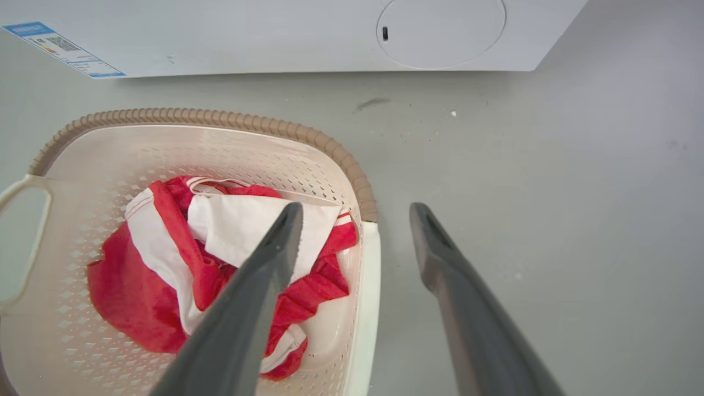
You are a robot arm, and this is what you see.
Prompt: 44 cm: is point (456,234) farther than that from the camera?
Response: Nope.

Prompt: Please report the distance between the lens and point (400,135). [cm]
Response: Around 32.4 cm.

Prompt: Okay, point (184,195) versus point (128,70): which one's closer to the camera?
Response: Point (184,195).

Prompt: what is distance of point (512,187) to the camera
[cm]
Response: Around 28.9 cm.

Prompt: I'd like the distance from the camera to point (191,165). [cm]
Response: Around 28.2 cm.

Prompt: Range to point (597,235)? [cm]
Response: Around 26.5 cm.

